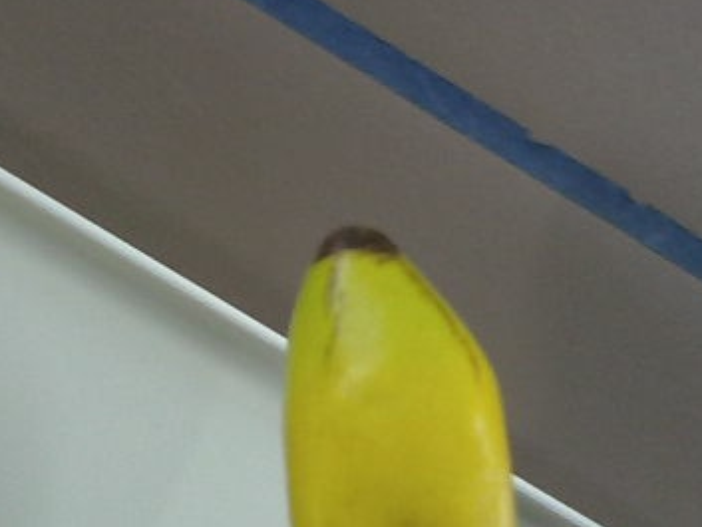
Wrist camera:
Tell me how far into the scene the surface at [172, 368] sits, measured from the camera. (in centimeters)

Close to 21.6 cm.

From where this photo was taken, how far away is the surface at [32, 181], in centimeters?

The depth is 20.8 cm.

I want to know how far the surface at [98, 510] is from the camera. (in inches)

Looks like 8.4 in.

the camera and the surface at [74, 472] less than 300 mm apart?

yes

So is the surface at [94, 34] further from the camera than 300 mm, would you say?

no

